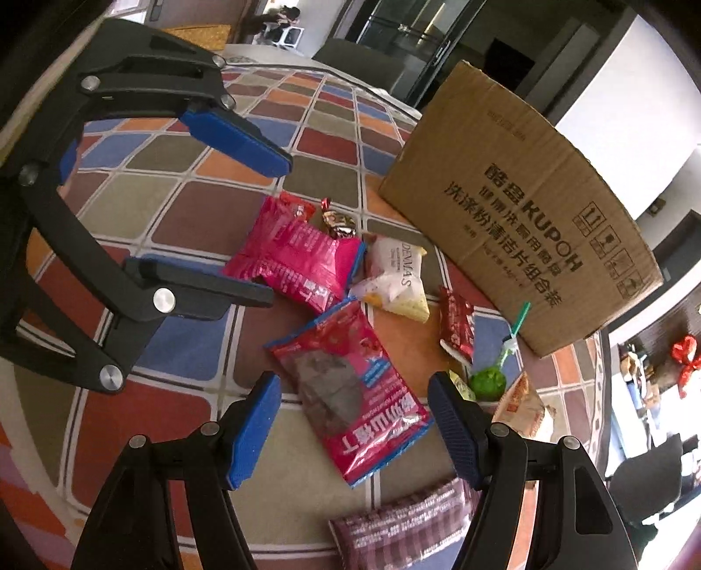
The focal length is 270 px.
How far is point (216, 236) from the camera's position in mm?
152

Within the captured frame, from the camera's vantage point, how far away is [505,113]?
0.130 m

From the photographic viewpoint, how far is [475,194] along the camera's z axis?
180 millimetres

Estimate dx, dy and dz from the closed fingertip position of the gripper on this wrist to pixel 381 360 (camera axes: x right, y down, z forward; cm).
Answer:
(1.2, -0.8, 0.1)

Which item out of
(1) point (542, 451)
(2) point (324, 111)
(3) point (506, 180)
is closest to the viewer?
(1) point (542, 451)

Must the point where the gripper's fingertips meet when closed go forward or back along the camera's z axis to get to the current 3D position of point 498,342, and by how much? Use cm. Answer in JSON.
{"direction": "forward", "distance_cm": 7.4}

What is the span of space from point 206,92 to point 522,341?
28.9 centimetres

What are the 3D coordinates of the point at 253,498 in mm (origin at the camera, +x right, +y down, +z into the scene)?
(-44, 86, 89)

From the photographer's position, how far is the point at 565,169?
0.124 metres

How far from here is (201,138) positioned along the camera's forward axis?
87 mm

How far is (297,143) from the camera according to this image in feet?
0.808

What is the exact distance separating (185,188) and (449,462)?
0.258 metres

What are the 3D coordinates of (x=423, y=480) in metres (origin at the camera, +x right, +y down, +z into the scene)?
(0.037, 0.098, 0.121)

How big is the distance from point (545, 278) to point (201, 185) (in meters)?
0.277

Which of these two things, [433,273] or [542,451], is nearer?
[542,451]

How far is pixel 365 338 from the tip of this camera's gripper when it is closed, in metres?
0.019

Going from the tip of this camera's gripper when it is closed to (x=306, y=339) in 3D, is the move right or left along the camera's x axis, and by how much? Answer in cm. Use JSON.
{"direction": "left", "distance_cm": 2.5}

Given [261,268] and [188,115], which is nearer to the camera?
[188,115]

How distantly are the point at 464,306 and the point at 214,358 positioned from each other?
15.8 centimetres

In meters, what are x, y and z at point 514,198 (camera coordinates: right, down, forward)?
(0.116, -0.075, 0.162)

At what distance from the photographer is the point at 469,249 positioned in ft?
0.694

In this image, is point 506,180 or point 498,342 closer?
point 506,180

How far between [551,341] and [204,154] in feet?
1.161

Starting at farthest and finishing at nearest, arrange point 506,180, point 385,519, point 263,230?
point 506,180 → point 263,230 → point 385,519

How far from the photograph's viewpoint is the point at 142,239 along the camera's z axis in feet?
0.419

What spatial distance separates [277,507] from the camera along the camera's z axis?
9.0cm

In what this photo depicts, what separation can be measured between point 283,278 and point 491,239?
16.1 centimetres
